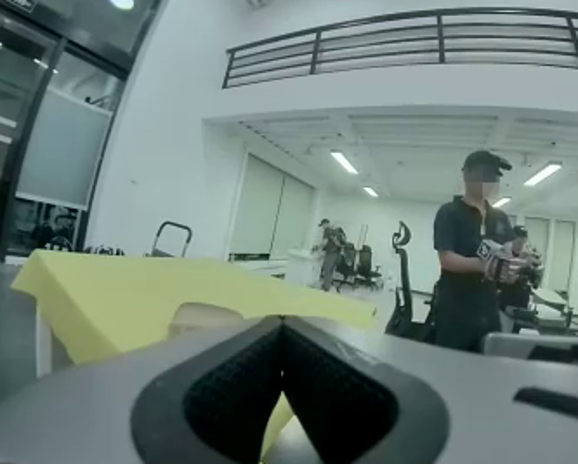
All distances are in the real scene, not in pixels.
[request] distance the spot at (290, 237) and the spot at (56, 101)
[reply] Roughly 5.38 m
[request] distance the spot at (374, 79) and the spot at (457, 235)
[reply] Roughly 1.91 m
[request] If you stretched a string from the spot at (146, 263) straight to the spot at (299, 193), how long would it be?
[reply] Roughly 5.63 m
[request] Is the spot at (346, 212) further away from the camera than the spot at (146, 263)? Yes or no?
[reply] Yes
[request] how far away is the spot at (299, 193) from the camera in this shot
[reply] Roughly 6.53 m
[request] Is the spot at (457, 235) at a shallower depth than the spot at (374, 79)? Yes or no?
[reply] Yes
